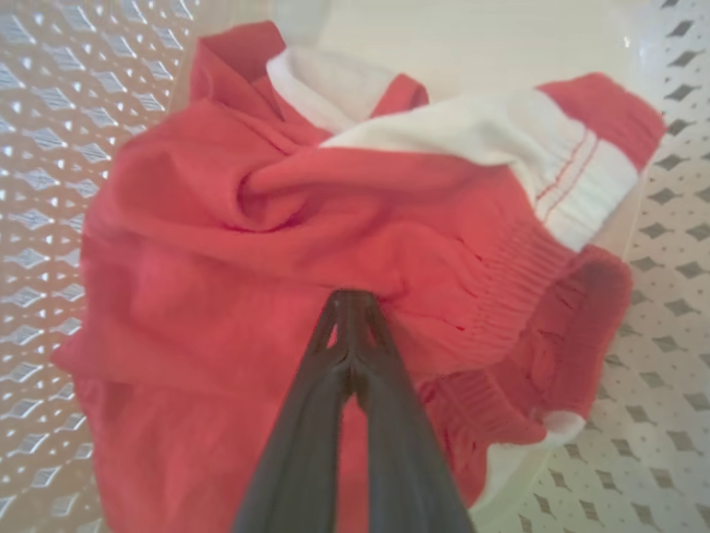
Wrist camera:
camera proximity the spot at (628, 421) vs the spot at (444, 84): The spot at (628, 421)
estimated depth of the spot at (686, 91): 116 mm
the spot at (563, 33) camera depth: 137 mm
dist the spot at (444, 84) to the spot at (628, 421): 145 mm
